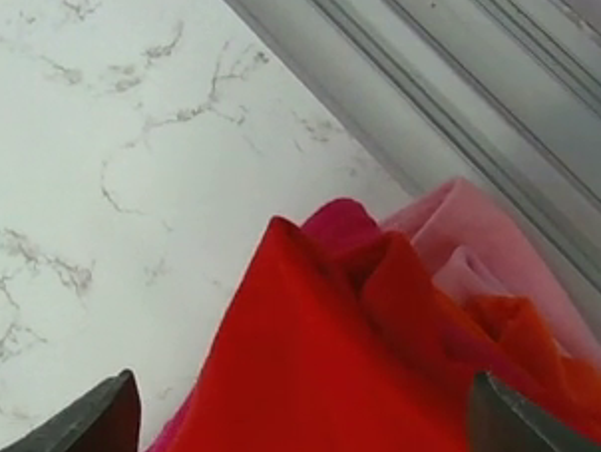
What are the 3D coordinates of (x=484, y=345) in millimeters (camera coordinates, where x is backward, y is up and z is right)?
(-210, -33, 50)

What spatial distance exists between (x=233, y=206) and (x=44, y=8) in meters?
0.13

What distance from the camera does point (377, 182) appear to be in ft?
0.89

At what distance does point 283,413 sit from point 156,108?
0.17 meters

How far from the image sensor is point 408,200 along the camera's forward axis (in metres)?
0.27

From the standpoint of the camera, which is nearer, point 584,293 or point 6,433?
point 584,293

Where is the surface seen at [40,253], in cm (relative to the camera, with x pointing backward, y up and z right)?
(-34.4, -1.3, -11.4)

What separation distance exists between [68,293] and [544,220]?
20.0cm

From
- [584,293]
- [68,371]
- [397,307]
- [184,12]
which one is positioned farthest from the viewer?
[68,371]

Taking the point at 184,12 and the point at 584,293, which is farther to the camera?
the point at 184,12

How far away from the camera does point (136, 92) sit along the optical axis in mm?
320

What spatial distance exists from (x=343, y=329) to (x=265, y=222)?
0.12 meters

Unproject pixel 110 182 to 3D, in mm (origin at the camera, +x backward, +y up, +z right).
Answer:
(-326, 18, -79)

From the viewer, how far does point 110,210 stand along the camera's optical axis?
0.33 meters

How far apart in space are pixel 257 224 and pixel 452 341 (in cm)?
10.7

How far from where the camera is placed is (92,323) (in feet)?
1.09

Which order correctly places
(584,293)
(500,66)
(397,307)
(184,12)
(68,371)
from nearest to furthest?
(397,307)
(584,293)
(500,66)
(184,12)
(68,371)

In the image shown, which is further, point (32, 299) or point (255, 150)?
point (32, 299)

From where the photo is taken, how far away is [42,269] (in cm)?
34.4

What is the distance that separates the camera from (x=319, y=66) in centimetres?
29.8

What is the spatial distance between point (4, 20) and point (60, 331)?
0.14 meters

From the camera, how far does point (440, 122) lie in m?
0.28

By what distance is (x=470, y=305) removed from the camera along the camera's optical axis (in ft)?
0.74
